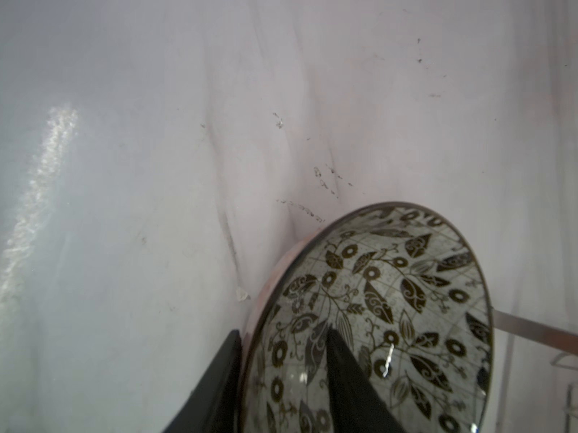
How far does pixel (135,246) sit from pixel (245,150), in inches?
My estimate is 2.6 in.

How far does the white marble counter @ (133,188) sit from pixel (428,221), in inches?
My estimate is 5.2 in.

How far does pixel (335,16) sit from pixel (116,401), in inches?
My estimate is 8.6 in.

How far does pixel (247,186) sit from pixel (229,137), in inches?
My estimate is 1.0 in.

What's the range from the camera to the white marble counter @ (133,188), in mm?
Looks like 105 mm.

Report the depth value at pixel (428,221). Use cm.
Depth: 11.2 cm.

